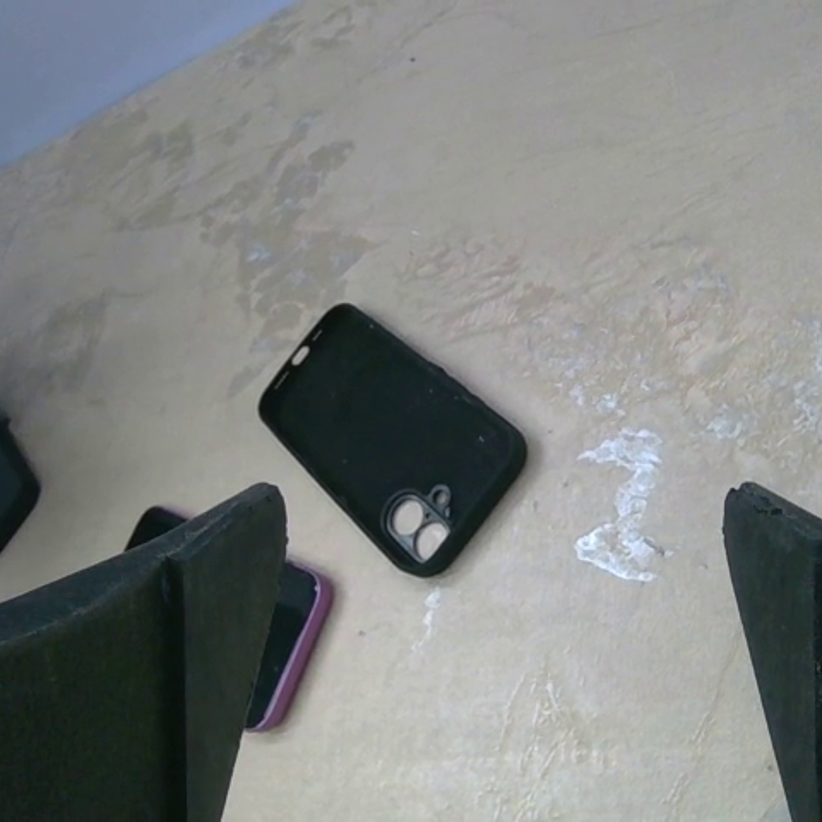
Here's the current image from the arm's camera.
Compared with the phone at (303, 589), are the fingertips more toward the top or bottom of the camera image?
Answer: The fingertips are nearer the top of the camera image than the phone at (303, 589).
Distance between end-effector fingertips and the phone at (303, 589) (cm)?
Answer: Looks like 20.4 cm.
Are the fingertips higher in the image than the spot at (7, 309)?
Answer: No.
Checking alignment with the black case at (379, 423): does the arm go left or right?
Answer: Left.
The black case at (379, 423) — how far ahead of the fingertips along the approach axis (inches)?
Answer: 5.3 in ahead.
